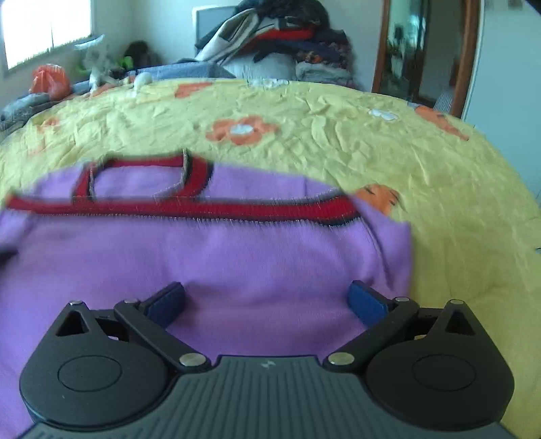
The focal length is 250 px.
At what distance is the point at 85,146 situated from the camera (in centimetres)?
32.2

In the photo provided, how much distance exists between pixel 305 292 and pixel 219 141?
9.09 inches

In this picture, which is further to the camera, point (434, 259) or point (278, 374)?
point (434, 259)

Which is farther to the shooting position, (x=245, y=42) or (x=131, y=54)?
(x=131, y=54)

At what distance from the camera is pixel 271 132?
0.320m

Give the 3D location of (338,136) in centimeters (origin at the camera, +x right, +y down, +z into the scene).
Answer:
(9.4, -12.1, 31.6)

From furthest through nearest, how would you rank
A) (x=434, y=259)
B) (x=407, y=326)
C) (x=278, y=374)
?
(x=434, y=259)
(x=407, y=326)
(x=278, y=374)

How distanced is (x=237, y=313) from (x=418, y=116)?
516mm

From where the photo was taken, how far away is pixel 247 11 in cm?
133.2

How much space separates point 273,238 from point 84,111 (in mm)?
676

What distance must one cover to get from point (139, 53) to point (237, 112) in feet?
9.185

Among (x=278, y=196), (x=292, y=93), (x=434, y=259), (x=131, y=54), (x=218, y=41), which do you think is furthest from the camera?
(x=131, y=54)

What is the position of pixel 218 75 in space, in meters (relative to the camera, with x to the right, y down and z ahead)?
(-0.197, -0.597, 0.858)

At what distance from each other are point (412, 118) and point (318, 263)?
42.6 centimetres

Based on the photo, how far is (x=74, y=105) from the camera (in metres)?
0.551

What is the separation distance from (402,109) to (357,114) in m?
0.155

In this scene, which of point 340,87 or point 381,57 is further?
point 381,57

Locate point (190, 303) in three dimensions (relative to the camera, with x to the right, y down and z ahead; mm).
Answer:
(-46, 46, 139)

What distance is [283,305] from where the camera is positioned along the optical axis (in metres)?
0.138

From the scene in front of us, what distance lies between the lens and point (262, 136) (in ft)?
1.015

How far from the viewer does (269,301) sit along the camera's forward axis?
5.50 inches

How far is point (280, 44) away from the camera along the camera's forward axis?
1.519m

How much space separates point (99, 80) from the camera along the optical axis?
685mm
